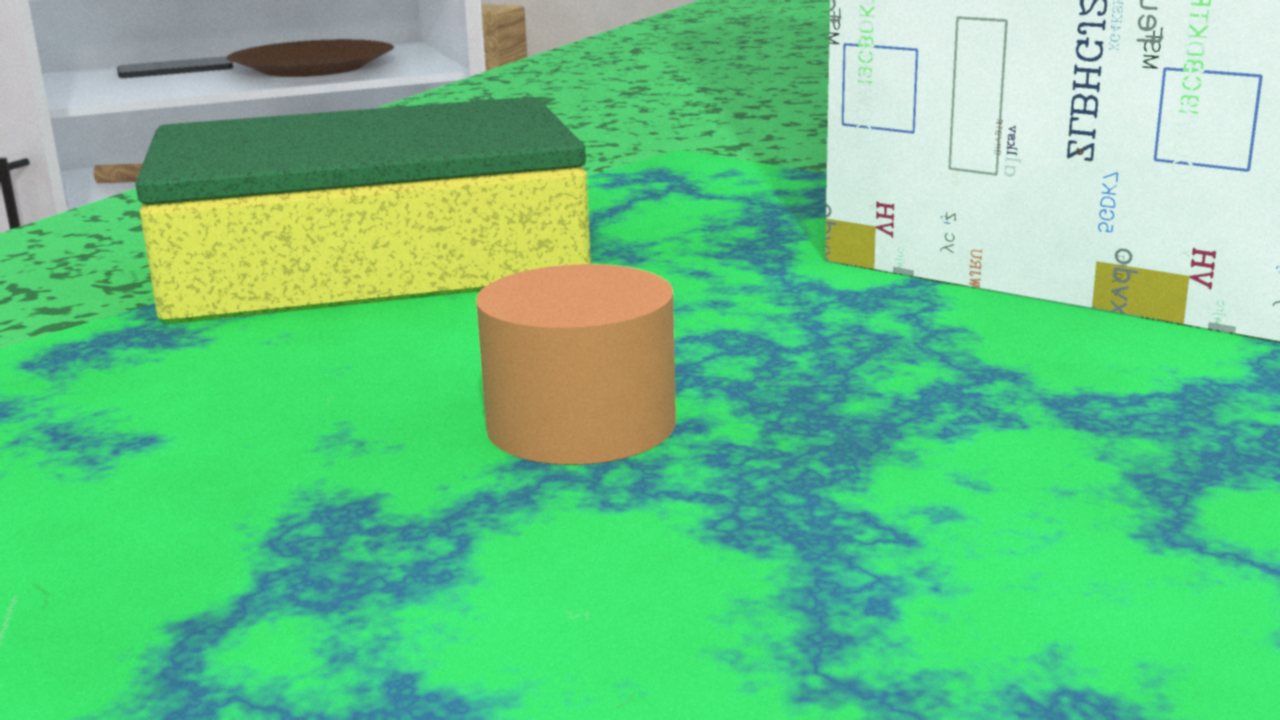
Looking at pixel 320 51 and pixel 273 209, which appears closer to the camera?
pixel 273 209

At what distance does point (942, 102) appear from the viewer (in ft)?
1.121

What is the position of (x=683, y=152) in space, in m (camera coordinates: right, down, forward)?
(0.016, -0.076, 0.505)

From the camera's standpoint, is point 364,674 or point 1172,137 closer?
point 364,674

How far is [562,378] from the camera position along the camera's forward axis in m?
0.257

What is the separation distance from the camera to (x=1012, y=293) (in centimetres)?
34.6

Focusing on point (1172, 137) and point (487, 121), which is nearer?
point (1172, 137)

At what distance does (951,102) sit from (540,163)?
103 mm

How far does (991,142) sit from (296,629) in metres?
0.208

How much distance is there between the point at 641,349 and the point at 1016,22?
0.133m

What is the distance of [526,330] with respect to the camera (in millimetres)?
256

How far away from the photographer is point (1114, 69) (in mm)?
314

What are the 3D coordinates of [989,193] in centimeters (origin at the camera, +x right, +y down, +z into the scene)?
(8.6, -4.1, 34.2)

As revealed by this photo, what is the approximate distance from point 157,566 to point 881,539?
12.2 centimetres

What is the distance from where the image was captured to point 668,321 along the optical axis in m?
0.267

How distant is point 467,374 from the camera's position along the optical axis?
0.309 m

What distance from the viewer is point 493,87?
2.107 ft
